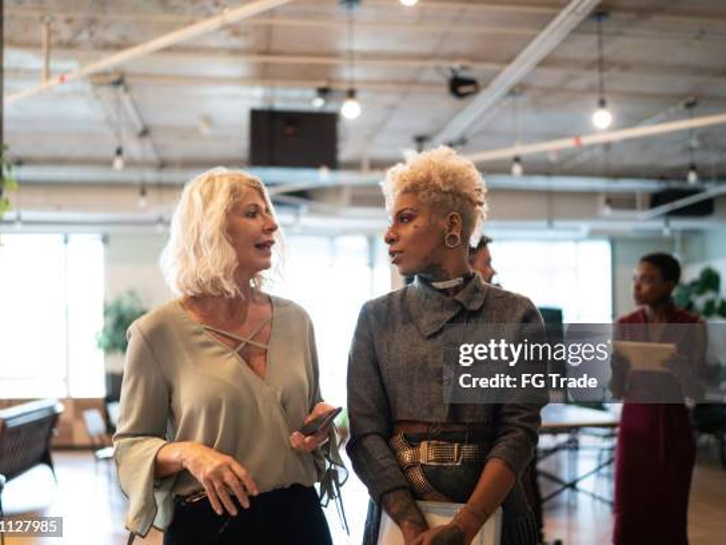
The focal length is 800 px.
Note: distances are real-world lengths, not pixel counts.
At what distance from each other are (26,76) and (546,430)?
5.90m

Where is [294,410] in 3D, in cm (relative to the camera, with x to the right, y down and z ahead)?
(-16, 32, 186)

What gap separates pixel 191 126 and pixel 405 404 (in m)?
8.86

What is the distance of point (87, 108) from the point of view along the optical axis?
914 centimetres

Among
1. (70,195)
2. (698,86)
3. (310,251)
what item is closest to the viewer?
(698,86)

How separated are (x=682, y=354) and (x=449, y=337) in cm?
135

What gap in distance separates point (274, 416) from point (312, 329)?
11.6 inches

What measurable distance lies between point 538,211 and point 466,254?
1168 cm

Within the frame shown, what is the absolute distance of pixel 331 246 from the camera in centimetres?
1465

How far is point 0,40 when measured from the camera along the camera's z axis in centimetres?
447

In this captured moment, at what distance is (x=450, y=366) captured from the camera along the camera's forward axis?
69.8 inches

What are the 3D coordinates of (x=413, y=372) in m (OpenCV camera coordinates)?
(0.11, 0.22, 1.79)

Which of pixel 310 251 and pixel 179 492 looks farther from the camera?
pixel 310 251

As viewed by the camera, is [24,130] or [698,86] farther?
[24,130]

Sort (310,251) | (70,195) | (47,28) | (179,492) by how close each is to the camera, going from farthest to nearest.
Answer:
(310,251), (70,195), (47,28), (179,492)

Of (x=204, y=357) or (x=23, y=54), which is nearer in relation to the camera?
(x=204, y=357)

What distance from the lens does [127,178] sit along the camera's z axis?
1229 cm

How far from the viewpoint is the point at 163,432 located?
1824mm

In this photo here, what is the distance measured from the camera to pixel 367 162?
11.3 meters

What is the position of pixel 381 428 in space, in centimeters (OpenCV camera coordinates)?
(4, 35, 179)

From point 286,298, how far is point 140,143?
9321 mm

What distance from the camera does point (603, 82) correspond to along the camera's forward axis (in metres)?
8.28

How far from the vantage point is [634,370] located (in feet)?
9.00
